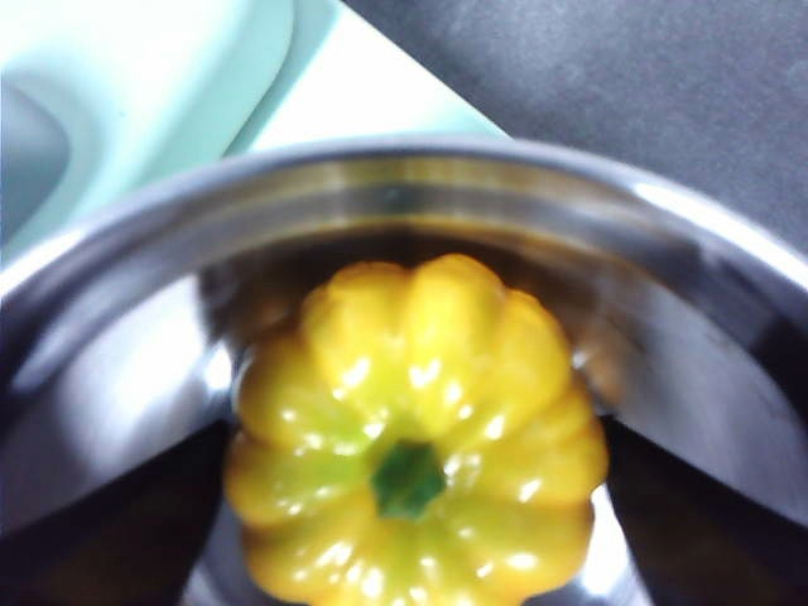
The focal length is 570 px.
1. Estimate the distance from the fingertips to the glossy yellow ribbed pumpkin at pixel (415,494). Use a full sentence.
The glossy yellow ribbed pumpkin is located 3.4 centimeters from the end effector's fingertips.
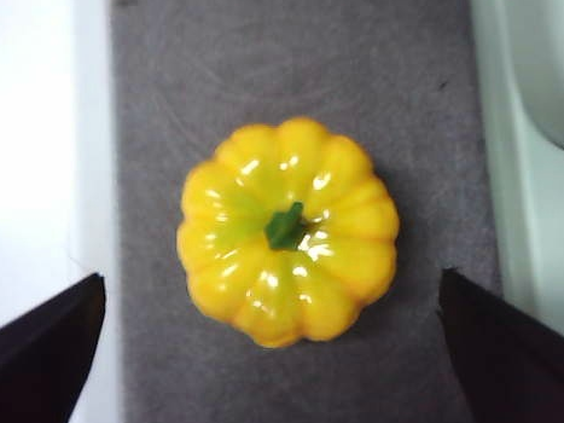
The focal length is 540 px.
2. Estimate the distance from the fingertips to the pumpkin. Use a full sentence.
The pumpkin is located 4.4 centimeters from the end effector's fingertips.
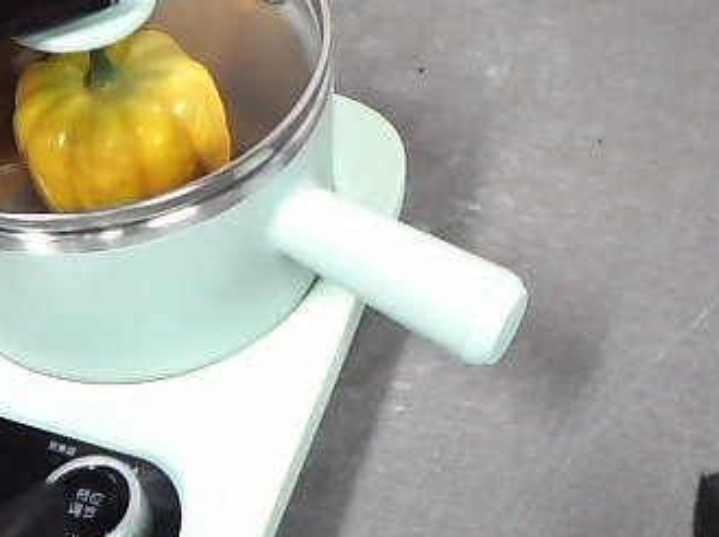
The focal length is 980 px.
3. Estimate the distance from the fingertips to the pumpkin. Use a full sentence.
The pumpkin is located 27.2 centimeters from the end effector's fingertips.
